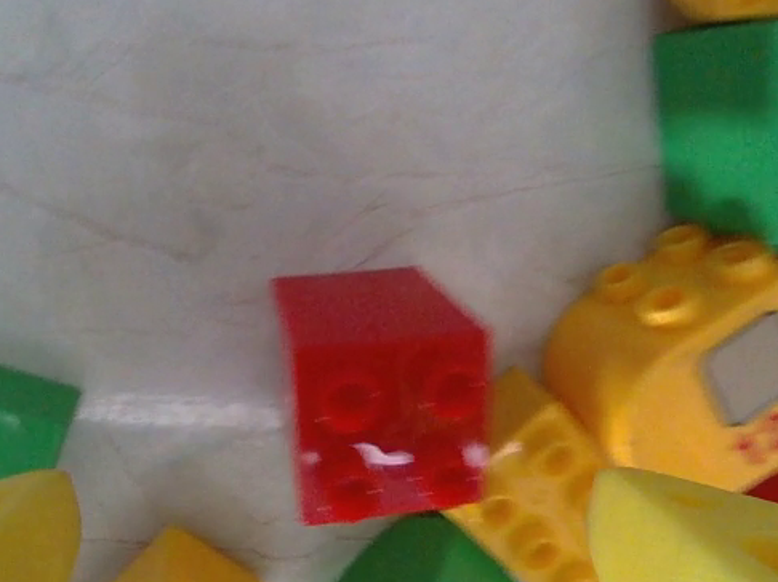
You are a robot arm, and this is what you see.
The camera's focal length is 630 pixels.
To increase the gap between the green brick at x=754, y=95 and the yellow brick at x=525, y=520 by moving only the green brick at x=754, y=95, do I sweep it left or right in the image?
=> right
For the yellow brick at x=525, y=520 to have a larger x coordinate than the green brick at x=754, y=95, which way must the x-axis increase across the image: right or left?
=> left
Scanning this photo from bottom to top, which do you reach first, the yellow brick at x=525, y=520 or the red lego at x=388, y=355?
=> the yellow brick
